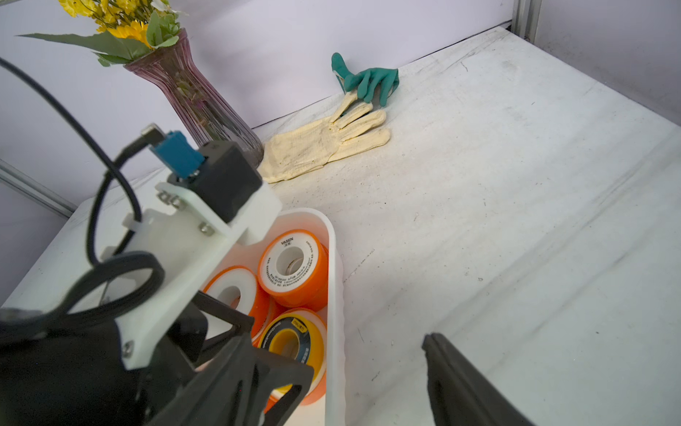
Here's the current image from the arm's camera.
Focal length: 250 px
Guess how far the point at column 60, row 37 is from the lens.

around 9.9 inches

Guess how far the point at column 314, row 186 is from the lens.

around 15.2 inches

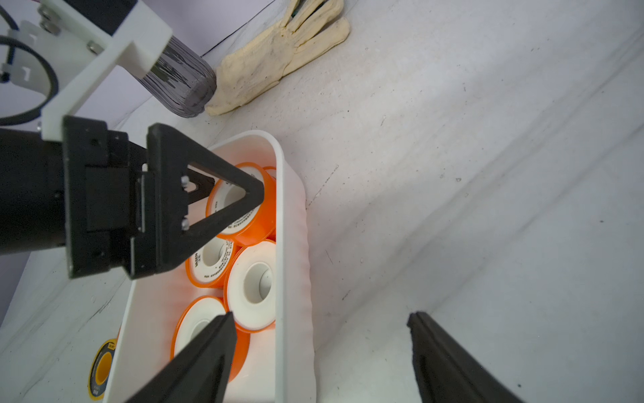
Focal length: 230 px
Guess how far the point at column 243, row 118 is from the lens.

around 13.5 inches

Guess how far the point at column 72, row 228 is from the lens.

around 3.9 inches

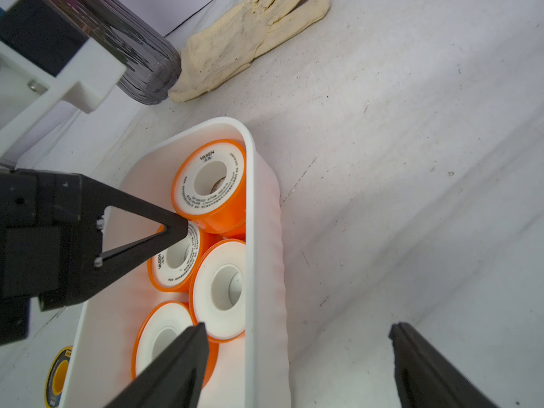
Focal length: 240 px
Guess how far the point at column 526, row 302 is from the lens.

around 4.7 inches

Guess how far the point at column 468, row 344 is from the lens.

around 5.0 inches

